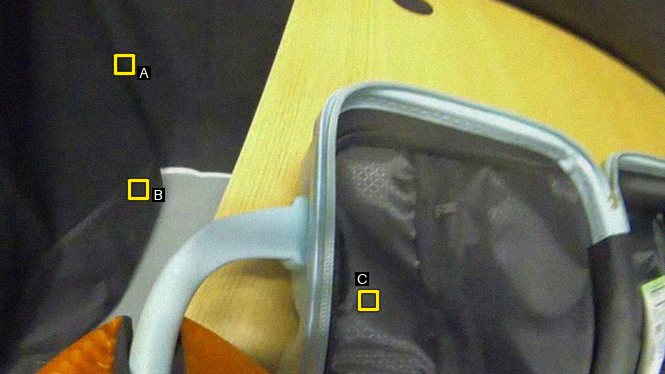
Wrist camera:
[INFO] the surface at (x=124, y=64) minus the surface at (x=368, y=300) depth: 38.2 cm
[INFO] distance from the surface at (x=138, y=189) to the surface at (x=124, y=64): 31.0 cm
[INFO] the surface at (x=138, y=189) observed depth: 75.2 cm
